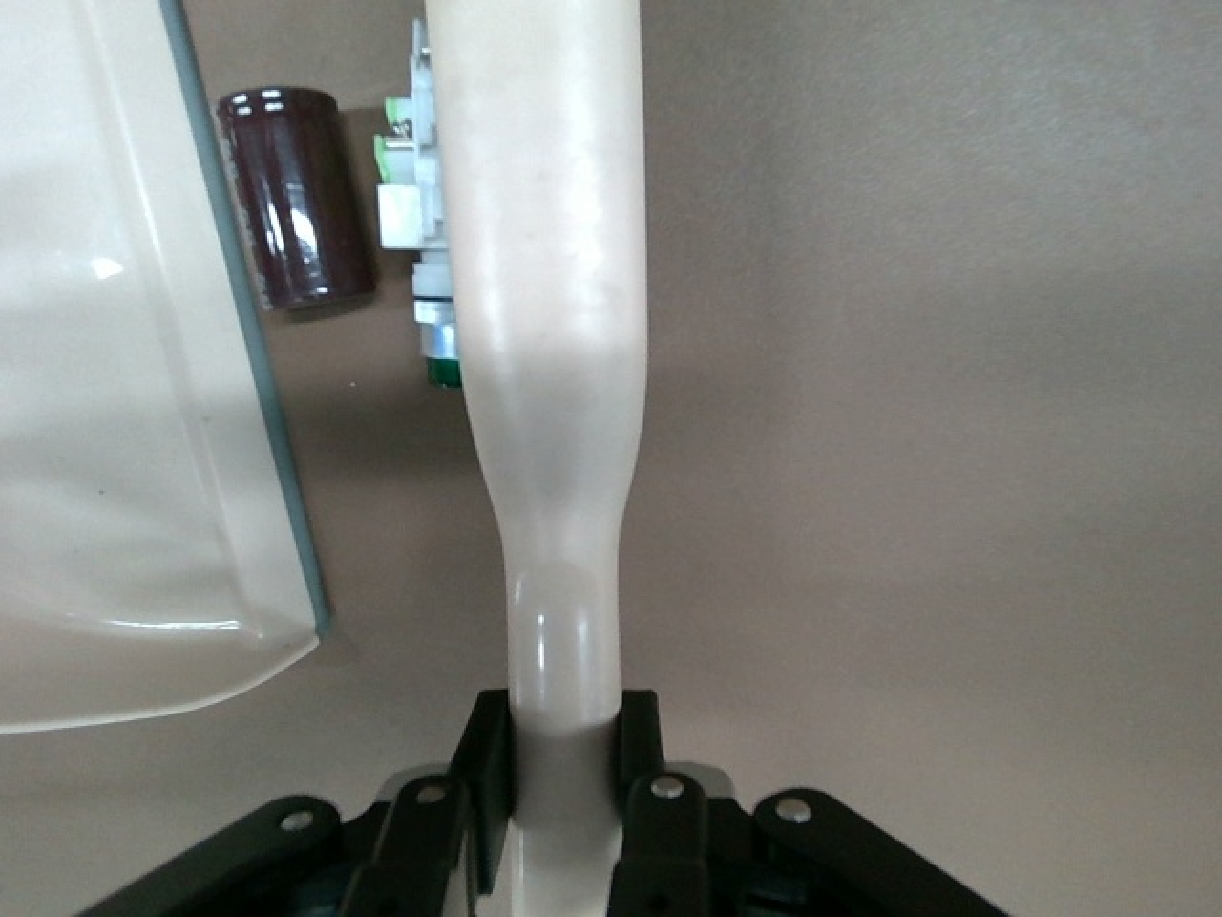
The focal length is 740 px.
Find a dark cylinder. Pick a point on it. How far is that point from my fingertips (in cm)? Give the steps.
Where the fingertips would meet: at (567, 730), depth ≈ 16.4 cm
Dark cylinder: at (281, 132), depth ≈ 17.4 cm
Ahead = object depth - fingertip depth = 17.4 - 16.4 = 1.0 cm
Right of the fingertips ≈ -6.9 cm
Down from the fingertips ≈ -13.8 cm
Total distance = sqrt(ahead^2 + right^2 + down^2) = sqrt(1.0^2 + (-6.9)^2 + (-13.8)^2) = 15.5 cm
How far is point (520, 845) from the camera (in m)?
0.145
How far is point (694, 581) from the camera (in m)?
0.212
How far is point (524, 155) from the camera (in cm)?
12.8
